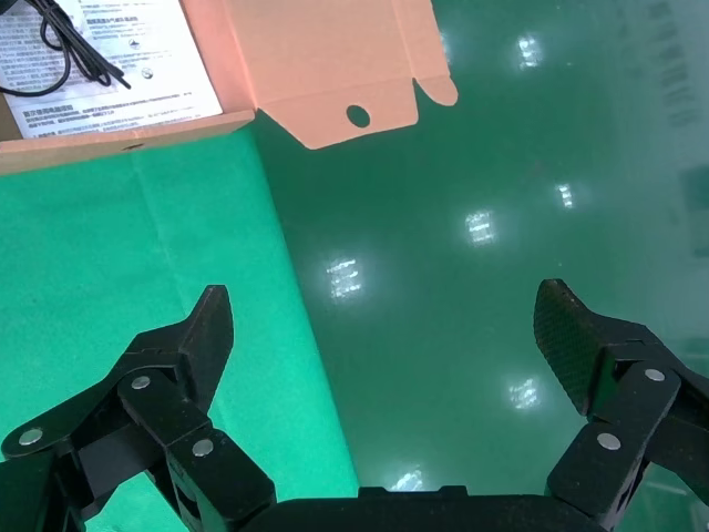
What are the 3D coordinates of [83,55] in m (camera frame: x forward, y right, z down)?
(0.346, -0.195, -0.151)

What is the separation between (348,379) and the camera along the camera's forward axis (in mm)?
471

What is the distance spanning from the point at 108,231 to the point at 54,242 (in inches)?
1.38

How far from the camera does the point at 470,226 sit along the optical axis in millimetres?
582

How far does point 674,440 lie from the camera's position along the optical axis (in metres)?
0.098

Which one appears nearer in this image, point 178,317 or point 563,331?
point 563,331

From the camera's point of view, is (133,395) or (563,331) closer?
(133,395)

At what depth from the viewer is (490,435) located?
1.953ft

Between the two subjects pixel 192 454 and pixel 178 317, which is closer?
pixel 192 454

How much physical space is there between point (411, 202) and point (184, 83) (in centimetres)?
25.6

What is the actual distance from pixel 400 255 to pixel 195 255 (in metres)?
0.221

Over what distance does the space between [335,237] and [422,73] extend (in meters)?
0.190

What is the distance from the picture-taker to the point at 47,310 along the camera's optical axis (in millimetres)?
322

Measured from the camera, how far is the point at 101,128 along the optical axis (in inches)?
13.86

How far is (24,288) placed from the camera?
31.5cm

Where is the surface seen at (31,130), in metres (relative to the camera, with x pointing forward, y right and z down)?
(0.325, -0.219, -0.092)

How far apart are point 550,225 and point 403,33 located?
340mm

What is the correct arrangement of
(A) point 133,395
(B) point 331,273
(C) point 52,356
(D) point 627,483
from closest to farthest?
(D) point 627,483 < (A) point 133,395 < (C) point 52,356 < (B) point 331,273

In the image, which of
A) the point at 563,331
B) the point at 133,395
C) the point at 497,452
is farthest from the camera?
the point at 497,452

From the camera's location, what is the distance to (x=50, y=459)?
0.264 feet

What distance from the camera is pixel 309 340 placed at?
449 mm

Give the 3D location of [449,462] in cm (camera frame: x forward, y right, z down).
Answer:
(54.8, 10.8, 22.5)

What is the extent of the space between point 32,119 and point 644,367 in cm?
37.9
